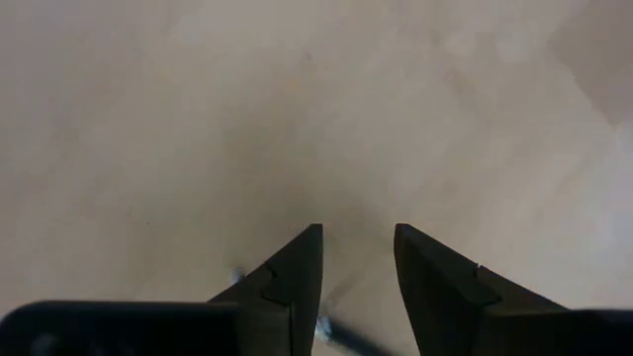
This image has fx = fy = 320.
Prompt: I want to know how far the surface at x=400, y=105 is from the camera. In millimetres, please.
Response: 113 mm

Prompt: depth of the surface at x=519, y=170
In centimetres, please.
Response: 12.4 cm

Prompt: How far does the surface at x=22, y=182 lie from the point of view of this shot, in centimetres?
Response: 9.5 cm

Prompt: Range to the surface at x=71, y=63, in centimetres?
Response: 9.5 cm

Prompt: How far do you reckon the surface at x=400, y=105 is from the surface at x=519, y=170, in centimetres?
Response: 5.5 cm

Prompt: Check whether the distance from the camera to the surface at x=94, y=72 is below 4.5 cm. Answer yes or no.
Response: No

